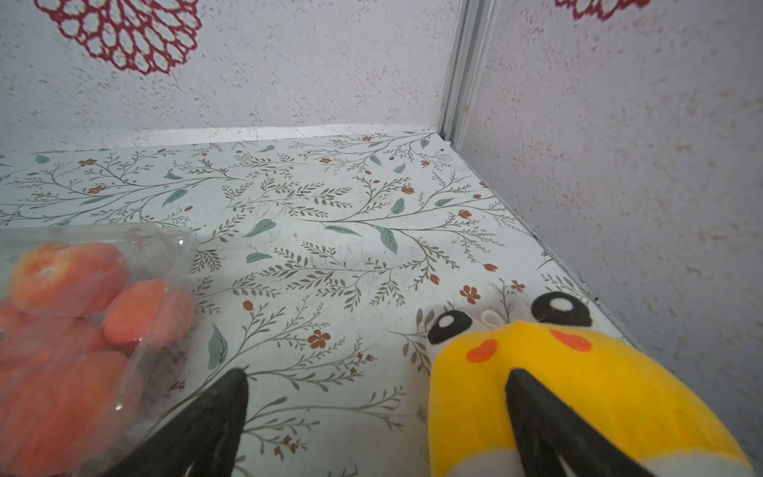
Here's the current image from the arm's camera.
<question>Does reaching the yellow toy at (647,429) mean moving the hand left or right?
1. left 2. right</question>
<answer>2.</answer>
